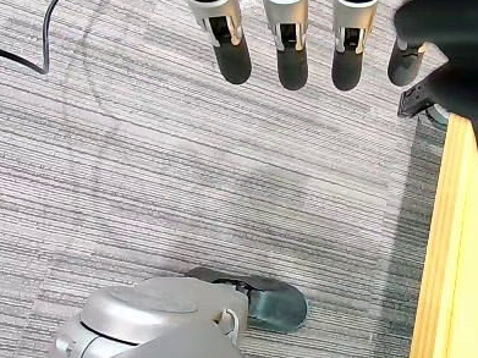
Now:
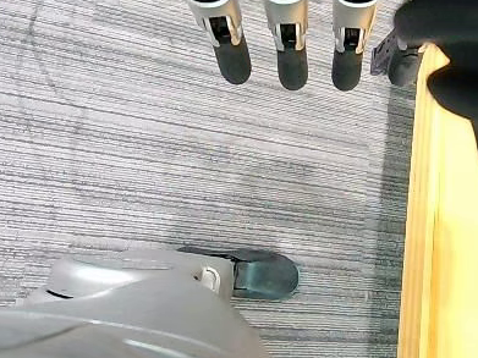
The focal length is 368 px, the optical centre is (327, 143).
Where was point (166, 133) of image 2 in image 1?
[197, 153]
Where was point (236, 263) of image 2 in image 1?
[249, 291]
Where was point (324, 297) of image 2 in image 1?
[329, 334]
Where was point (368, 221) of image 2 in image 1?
[380, 262]
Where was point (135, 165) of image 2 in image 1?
[163, 181]
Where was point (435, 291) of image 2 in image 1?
[447, 349]
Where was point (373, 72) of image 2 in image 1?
[400, 114]
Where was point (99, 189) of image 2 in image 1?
[127, 201]
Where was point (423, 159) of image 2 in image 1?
[446, 212]
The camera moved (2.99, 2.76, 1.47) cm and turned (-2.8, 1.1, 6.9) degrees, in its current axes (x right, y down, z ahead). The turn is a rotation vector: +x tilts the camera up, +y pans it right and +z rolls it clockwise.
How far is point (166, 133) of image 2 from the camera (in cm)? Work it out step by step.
In image 1: (197, 153)
Lens distortion: small
Corrected for the turn = (197, 153) rotated by (2.8, -1.1, -6.9) degrees = (190, 151)
Disparity in x = 190 − 166 = 24 px
Pixels from centre = 190 − 327 = -137 px
Depth = (focal length × move right − pixels from centre × move ahead) / disparity = (368 × 2.99 − (-137) × 1.47) / 24 = (1100.32 − (-201.39)) / 24 = 1301.71 / 24 = 54.2 cm
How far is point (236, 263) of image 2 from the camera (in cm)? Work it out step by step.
In image 1: (249, 291)
Lens distortion: small
Corrected for the turn = (249, 291) rotated by (2.8, -1.1, -6.9) degrees = (260, 280)
Disparity in x = 260 − 236 = 24 px
Pixels from centre = 260 − 327 = -67 px
Depth = (focal length × move right − pixels from centre × move ahead) / disparity = (368 × 2.99 − (-67) × 1.47) / 24 = (1100.32 − (-98.49)) / 24 = 1198.81 / 24 = 50.0 cm
